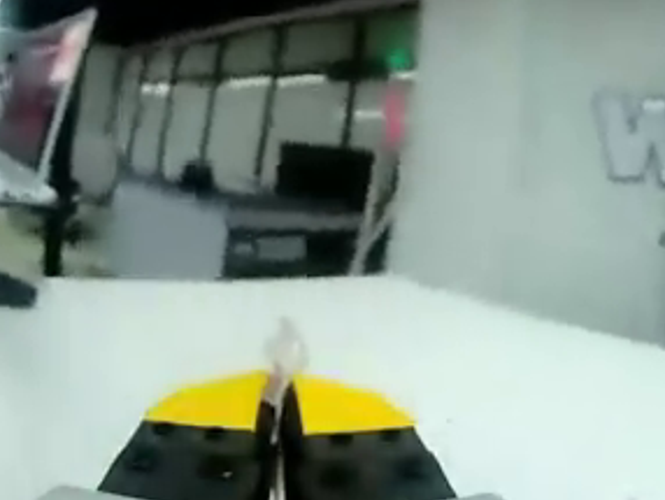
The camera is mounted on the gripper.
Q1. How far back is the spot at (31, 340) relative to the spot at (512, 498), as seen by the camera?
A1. 89 mm.

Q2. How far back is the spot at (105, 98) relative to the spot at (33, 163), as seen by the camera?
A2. 4236 mm.

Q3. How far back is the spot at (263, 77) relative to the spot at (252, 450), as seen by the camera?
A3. 4182 mm.

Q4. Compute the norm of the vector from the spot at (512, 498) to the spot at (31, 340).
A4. 467 mm.

